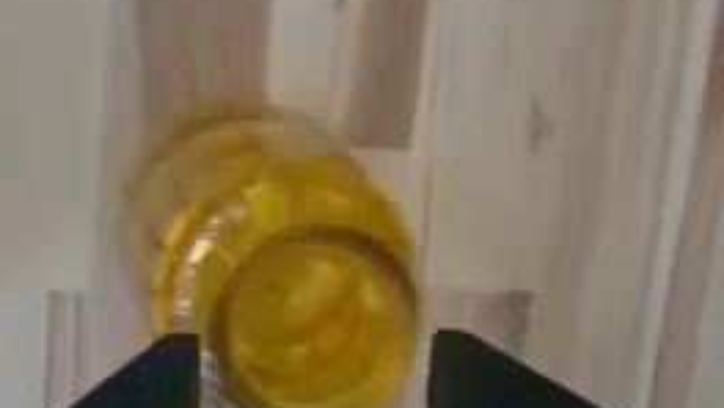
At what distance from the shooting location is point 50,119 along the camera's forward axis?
0.236 metres

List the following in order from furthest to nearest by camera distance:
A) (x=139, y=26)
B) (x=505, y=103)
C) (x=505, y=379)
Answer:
(x=505, y=103), (x=139, y=26), (x=505, y=379)

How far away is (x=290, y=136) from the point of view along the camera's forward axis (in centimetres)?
24.7

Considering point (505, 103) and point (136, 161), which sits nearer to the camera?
point (136, 161)

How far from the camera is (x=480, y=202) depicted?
0.270 m

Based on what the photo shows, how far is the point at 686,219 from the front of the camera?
0.942 ft

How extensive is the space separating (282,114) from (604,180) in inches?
3.93

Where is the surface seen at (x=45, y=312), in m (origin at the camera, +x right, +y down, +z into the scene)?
(-0.090, 0.031, 0.244)

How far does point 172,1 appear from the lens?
0.239 metres

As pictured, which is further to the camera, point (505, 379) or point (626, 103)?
point (626, 103)

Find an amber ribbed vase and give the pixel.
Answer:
[282, 293]

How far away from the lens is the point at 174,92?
24.3cm

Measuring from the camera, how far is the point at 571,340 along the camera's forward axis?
11.23 inches

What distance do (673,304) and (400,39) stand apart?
12.1 centimetres

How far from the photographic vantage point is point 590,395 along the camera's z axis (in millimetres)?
290

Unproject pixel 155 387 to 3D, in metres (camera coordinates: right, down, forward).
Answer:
(-0.020, 0.018, 0.084)

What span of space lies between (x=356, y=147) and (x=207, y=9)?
57mm

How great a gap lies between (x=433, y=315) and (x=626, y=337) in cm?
6.3
